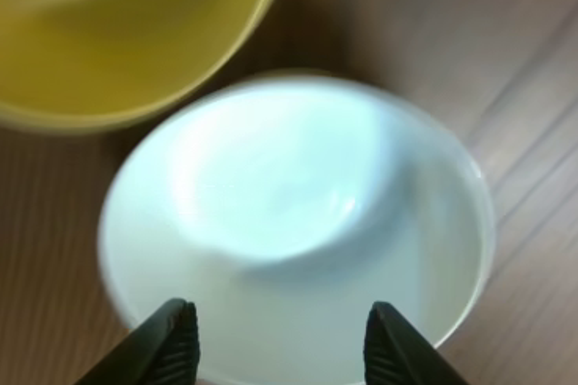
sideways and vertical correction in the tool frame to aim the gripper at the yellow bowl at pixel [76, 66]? 63 mm to the left, 30 mm up
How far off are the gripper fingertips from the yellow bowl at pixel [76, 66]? 110 mm
